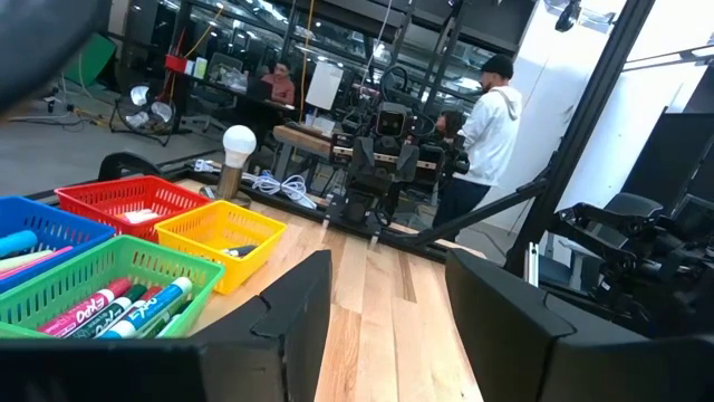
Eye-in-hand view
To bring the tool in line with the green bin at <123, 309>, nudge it left.
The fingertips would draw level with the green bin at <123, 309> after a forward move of seven inches.
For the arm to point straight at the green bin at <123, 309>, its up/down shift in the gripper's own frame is six inches down.
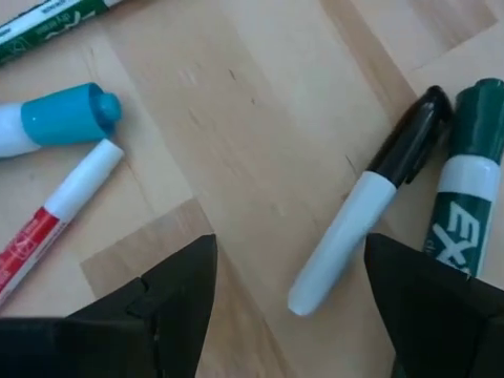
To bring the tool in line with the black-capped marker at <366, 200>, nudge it right.
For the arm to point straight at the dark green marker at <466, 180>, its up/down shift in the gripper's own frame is one inch up.
